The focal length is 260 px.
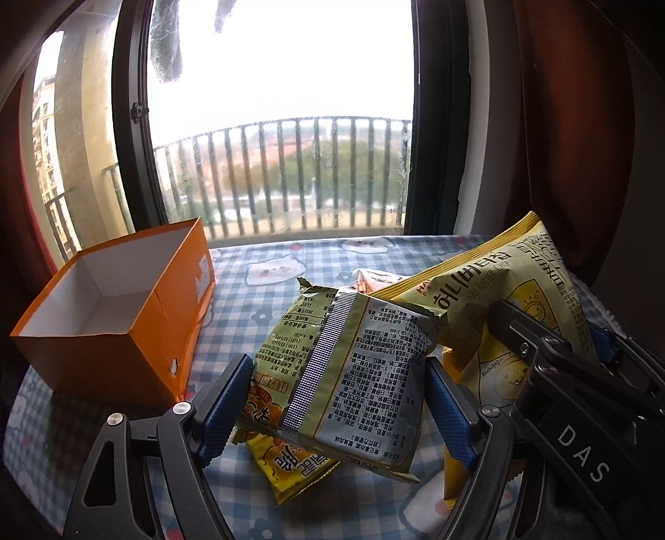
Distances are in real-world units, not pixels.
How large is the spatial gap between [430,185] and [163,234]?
623mm

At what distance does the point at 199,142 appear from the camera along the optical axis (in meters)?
0.523

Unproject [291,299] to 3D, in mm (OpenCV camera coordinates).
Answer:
(-63, 13, 361)

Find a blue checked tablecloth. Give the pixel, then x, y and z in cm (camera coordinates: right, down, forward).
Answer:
(258, 299), at (-11.3, 1.4, 36.0)

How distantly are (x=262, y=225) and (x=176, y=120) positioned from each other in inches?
16.16

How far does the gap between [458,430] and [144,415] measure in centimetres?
29.7

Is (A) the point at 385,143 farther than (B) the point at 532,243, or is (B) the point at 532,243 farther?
(A) the point at 385,143

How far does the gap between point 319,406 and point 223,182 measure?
2.235 ft

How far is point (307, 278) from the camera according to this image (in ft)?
1.317

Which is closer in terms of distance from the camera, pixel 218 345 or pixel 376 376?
pixel 376 376

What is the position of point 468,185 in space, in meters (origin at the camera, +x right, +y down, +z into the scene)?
(0.329, -0.260, 0.540)

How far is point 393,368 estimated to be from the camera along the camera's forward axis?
9.9 centimetres

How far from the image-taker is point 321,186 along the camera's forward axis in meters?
0.647

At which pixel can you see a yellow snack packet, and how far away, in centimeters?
(291, 461), 15.9 centimeters

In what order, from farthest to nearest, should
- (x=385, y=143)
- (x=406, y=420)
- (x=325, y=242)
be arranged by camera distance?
(x=385, y=143), (x=325, y=242), (x=406, y=420)

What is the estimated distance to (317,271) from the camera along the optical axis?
0.417m

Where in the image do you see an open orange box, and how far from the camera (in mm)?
[125, 316], 319 mm

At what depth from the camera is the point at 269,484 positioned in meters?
0.163

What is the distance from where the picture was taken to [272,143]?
56.1 cm

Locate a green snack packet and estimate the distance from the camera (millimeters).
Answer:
(353, 374), 100 millimeters

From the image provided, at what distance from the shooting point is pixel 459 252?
1.545 ft
